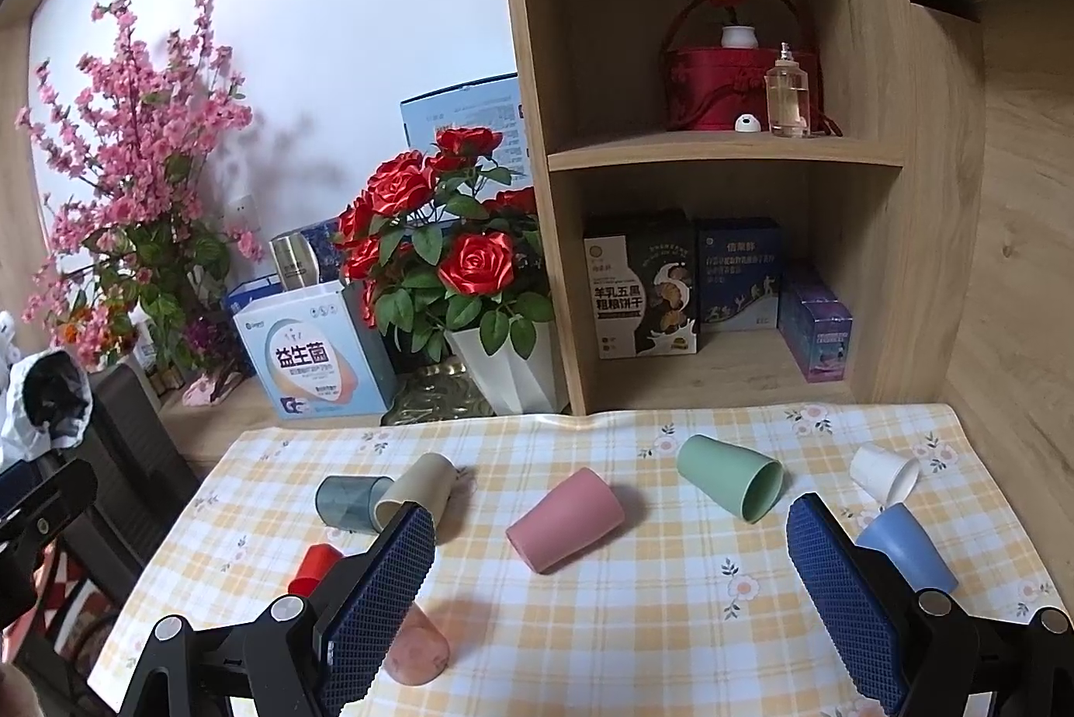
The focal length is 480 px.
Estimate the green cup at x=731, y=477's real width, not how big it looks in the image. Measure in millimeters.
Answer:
66 mm
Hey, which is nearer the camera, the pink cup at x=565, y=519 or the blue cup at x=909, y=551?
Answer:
the blue cup
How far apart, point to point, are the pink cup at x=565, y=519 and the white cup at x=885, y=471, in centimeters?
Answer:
34.5 cm
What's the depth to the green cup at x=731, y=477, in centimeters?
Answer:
47.1 cm
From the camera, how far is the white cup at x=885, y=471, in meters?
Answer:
0.452 m
